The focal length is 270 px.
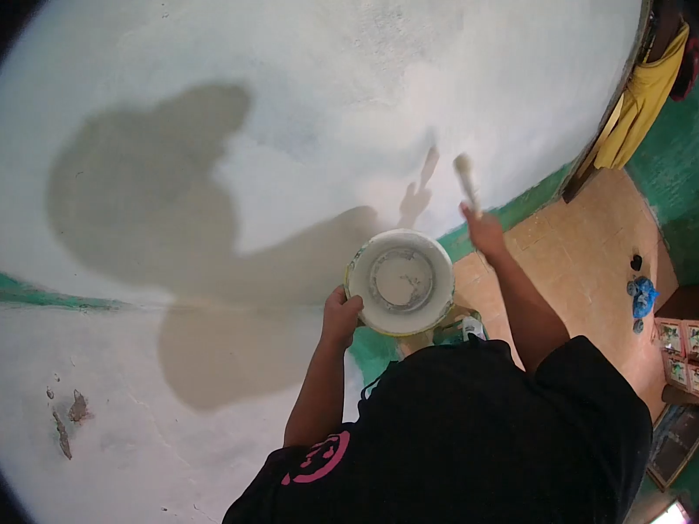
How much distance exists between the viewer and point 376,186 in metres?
0.59

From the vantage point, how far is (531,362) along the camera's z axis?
373mm

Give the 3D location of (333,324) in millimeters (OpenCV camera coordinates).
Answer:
(-26, 101, 431)

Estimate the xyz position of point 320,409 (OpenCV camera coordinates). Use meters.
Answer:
(-0.051, 0.248, 0.404)

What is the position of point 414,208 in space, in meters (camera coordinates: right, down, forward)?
(0.191, -0.158, 0.767)

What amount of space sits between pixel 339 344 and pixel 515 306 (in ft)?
1.02

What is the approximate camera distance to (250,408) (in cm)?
66.9

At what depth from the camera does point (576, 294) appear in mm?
1453

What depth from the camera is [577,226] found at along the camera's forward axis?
145.2 centimetres

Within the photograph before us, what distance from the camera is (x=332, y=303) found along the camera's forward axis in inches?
17.99

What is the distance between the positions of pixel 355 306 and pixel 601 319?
2.30 meters

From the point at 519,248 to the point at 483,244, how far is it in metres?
1.62

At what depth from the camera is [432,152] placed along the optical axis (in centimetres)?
54.4

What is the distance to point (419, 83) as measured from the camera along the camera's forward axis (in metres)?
0.34

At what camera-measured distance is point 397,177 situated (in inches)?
23.19
